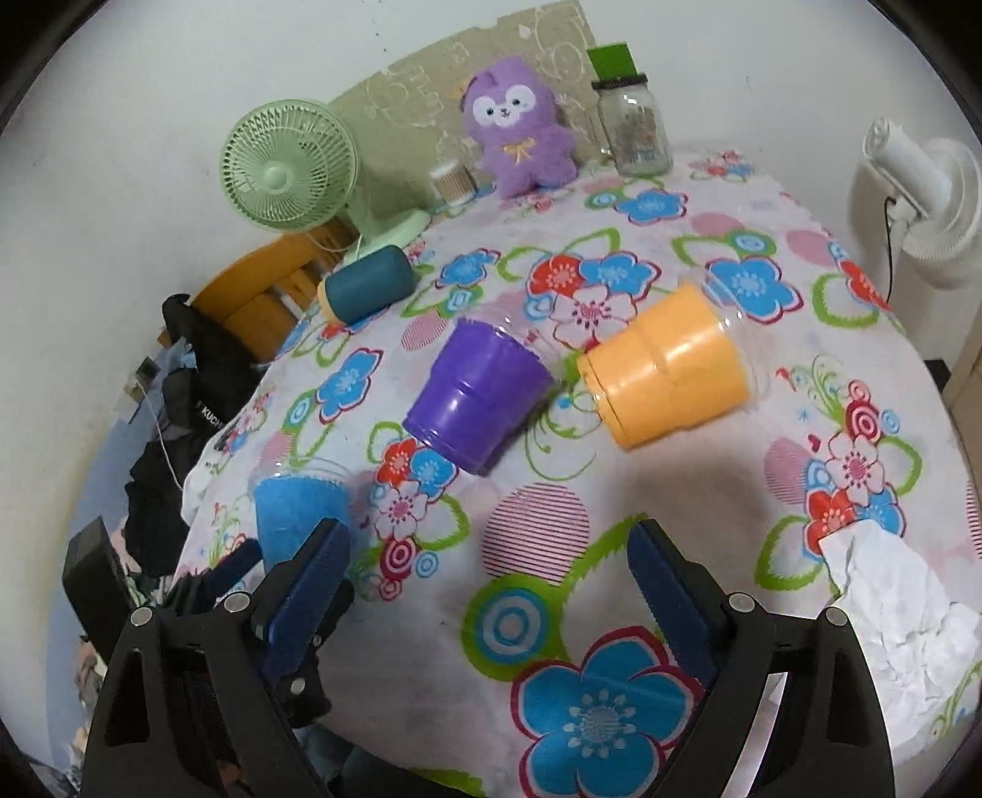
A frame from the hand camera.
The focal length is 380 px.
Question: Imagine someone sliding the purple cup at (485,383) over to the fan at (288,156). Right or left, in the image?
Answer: left

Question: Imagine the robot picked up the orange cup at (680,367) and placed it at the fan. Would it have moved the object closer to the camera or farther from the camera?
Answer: farther

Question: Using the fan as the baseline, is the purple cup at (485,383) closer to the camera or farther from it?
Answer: closer

